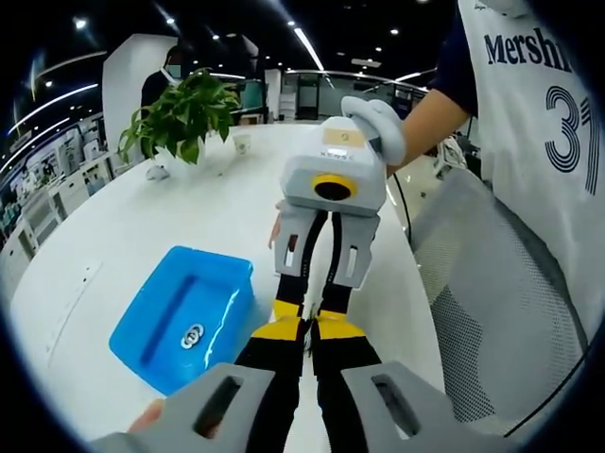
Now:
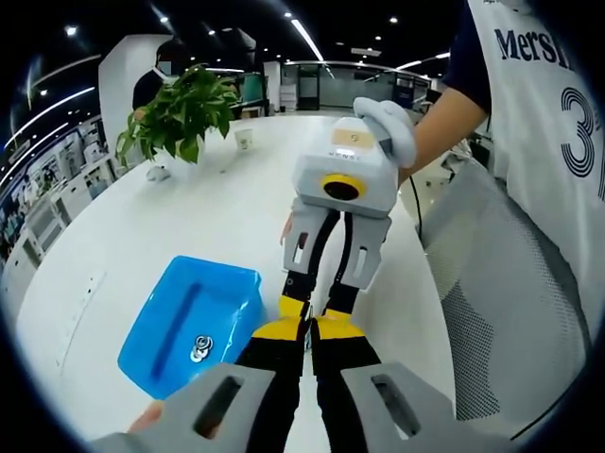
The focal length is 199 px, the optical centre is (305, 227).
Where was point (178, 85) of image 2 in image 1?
[182, 87]
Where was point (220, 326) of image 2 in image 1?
[212, 314]
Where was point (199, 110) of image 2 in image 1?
[202, 113]
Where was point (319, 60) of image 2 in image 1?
[320, 70]
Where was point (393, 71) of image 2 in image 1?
[392, 82]
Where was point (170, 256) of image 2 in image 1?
[167, 247]
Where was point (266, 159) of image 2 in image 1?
[263, 163]
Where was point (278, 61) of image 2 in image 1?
[279, 69]
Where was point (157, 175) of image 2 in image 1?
[156, 174]
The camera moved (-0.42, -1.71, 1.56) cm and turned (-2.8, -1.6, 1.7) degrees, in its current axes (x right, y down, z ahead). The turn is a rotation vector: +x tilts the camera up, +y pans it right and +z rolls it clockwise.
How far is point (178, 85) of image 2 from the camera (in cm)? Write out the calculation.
Same point in image 1: (182, 87)
Lens distortion: too large to triangulate
Depth ≈ 36.9 cm
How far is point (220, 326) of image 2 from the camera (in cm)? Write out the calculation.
Same point in image 1: (212, 314)
Lens distortion: too large to triangulate
Depth ≈ 19.7 cm
